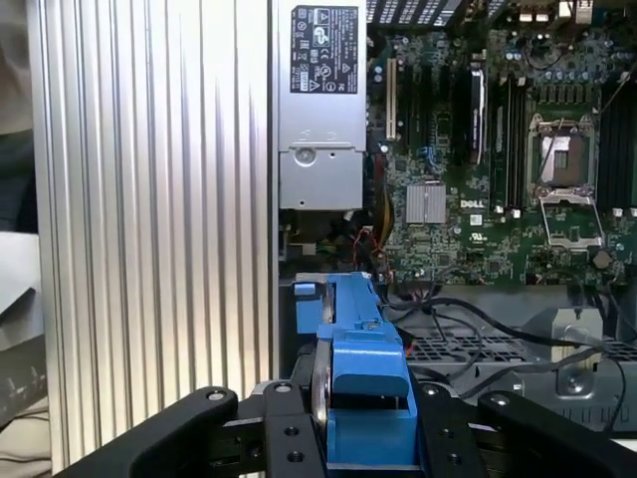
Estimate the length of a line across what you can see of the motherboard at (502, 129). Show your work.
Actual size ~ 28.5 cm
Opposite edges: (501, 30), (504, 284)
Size in the image = sqrt((504 - 501)**2 + (284 - 30)**2) = 254 px
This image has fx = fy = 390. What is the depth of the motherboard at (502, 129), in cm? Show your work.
Distance = focal length * actual size / size in the image = 390 * 28.5 / 254 = 43.8 cm
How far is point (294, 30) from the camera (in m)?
0.287
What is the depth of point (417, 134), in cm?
43.8
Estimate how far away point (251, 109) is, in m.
0.457
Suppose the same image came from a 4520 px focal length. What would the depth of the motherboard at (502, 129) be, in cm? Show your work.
Distance = focal length * actual size / size in the image = 4520 * 28.5 / 254 = 507.2 cm
